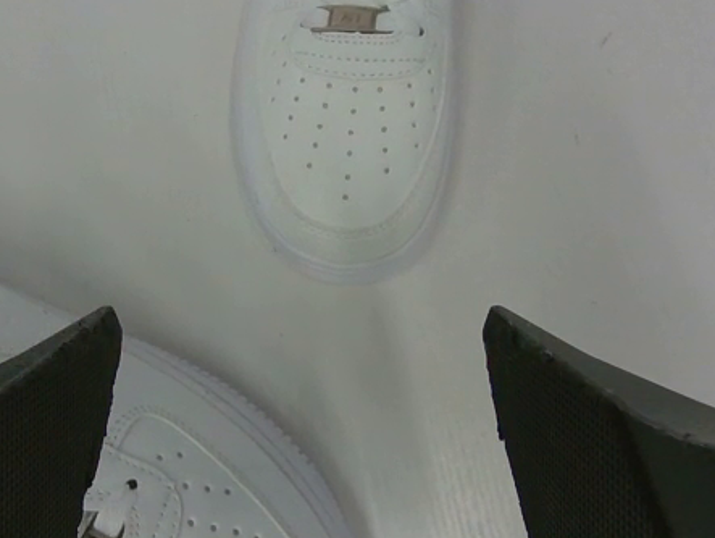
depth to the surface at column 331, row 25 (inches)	8.9
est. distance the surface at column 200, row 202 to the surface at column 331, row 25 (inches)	4.0
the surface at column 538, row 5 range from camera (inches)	12.4
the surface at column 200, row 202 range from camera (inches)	11.1
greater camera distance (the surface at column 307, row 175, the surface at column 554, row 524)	surface at column 307, row 175
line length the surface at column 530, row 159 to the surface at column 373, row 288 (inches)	3.7
